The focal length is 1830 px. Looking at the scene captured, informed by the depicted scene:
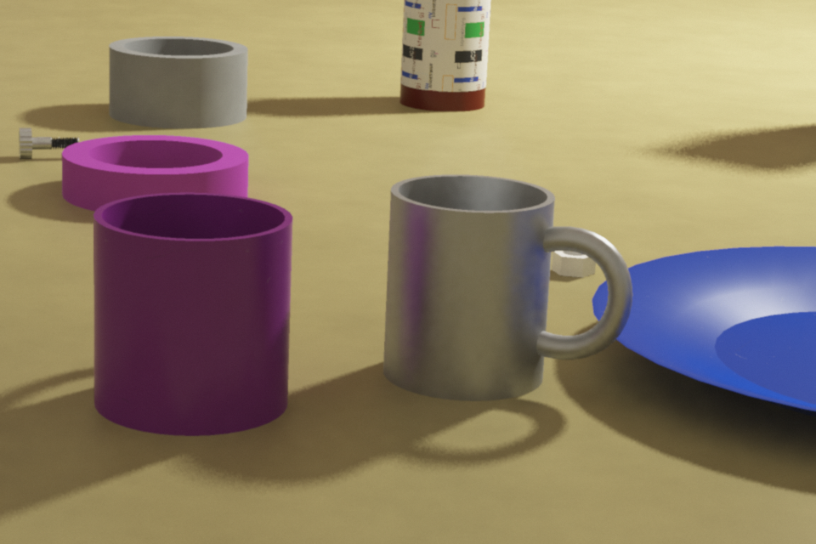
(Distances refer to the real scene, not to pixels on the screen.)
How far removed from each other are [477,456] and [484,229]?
0.094 m

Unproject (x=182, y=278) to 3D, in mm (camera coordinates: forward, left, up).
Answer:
(669, 82, -2)

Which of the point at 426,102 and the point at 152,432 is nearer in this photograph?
the point at 152,432

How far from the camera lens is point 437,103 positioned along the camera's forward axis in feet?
4.388

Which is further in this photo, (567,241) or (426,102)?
(426,102)

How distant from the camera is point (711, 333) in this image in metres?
0.823

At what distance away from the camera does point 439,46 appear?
1.326 m

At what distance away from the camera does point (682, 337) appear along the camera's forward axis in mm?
802

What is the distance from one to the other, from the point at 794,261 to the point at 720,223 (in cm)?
14.5

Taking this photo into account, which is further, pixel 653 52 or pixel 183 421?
pixel 653 52

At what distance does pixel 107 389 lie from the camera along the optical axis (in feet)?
2.281

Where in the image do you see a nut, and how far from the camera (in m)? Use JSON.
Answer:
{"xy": [572, 264], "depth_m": 0.920}

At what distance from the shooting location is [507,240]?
2.367 feet

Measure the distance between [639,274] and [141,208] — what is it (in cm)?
25.2

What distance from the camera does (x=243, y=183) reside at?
1.038 m

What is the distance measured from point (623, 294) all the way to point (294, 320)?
0.563 feet

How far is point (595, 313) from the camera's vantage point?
0.789m

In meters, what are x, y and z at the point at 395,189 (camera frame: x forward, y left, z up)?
(0.748, 0.005, 0.034)
